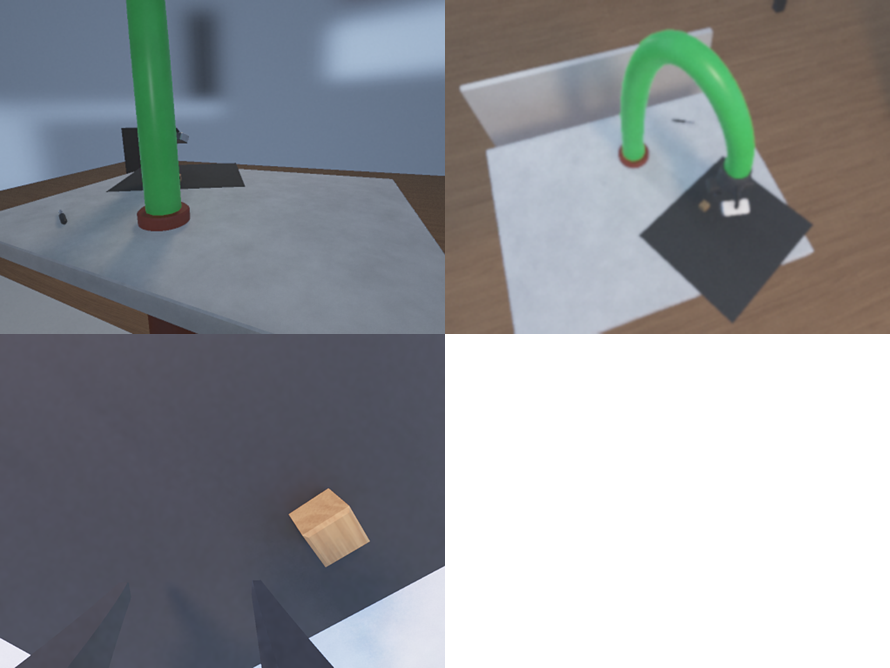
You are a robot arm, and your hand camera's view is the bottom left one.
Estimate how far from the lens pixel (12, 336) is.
80 mm

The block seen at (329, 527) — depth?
95 mm

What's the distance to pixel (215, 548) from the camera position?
119 mm

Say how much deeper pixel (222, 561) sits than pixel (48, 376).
37 mm

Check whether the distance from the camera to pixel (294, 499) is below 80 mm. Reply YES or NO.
NO

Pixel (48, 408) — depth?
90 mm

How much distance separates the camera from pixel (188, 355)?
86 mm

